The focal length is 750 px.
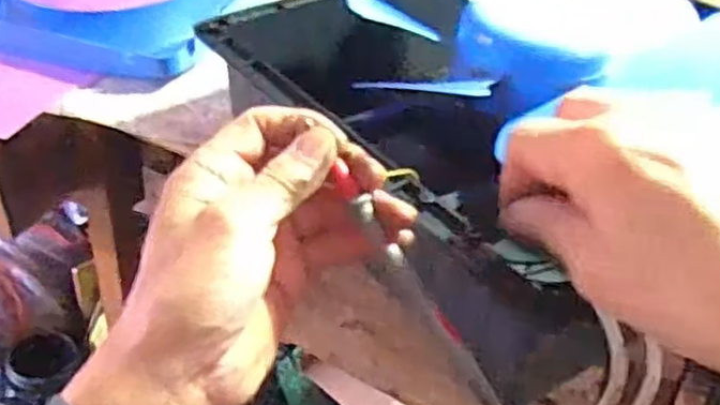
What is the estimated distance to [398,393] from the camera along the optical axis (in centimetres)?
64.4

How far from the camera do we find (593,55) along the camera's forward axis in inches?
18.28

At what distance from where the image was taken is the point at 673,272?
0.881 ft

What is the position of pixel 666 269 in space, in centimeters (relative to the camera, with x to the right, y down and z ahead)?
(9.6, 2.0, 27.0)

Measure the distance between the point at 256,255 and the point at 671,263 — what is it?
0.147 metres

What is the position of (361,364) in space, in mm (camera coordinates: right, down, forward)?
(-3, 130, 642)

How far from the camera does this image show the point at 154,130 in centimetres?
57.8

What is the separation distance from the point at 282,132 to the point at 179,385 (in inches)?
4.70

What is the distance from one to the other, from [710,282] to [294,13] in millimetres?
348

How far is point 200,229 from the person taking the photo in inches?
11.92

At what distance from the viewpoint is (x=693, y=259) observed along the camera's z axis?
264 millimetres

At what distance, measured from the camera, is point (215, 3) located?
2.349ft

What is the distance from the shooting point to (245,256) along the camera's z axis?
30.6 cm

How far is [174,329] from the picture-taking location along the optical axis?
28.6cm

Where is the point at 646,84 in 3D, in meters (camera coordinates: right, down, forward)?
(0.162, -0.071, 0.469)
